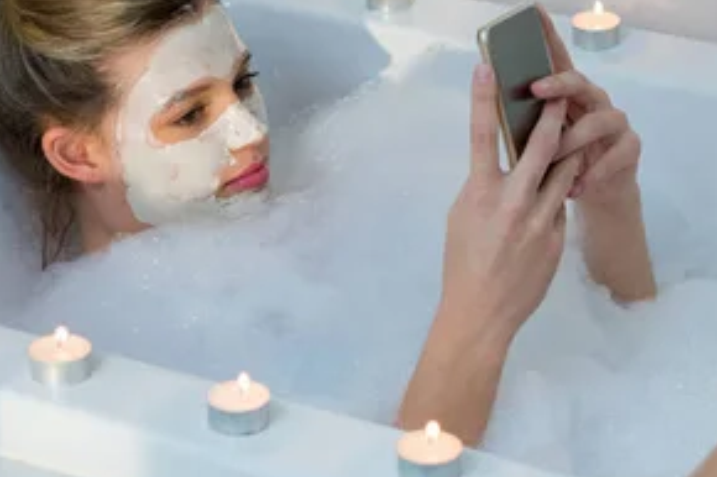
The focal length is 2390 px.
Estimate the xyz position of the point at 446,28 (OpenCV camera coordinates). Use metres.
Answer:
(0.09, -0.21, 2.40)

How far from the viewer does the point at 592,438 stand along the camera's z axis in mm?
1995

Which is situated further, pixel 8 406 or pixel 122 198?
pixel 122 198

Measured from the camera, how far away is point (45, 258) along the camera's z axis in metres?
2.25

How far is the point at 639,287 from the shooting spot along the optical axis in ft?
7.09

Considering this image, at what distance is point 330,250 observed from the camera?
2261 millimetres

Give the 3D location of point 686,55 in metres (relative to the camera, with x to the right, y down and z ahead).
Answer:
(0.32, -0.18, 2.32)

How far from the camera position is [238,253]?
2.21 metres

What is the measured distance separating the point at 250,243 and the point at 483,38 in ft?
1.47

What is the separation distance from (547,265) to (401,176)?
46cm

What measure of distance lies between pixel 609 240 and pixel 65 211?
1.67 feet

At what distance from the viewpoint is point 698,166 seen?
7.48 ft

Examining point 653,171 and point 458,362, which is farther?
point 653,171

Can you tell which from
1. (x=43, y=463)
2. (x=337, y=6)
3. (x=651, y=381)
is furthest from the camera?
(x=337, y=6)

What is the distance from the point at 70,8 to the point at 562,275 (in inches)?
19.8

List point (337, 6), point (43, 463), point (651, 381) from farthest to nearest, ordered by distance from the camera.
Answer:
point (337, 6)
point (651, 381)
point (43, 463)

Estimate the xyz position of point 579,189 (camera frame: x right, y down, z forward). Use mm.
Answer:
(189, -42, 2038)

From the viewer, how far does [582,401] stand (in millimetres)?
2037

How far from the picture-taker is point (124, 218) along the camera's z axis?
2.19 metres

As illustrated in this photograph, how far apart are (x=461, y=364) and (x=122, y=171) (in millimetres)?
420

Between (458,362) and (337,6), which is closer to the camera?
(458,362)

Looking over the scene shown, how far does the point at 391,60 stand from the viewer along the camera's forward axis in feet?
7.94

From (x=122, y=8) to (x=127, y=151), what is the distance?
130 millimetres
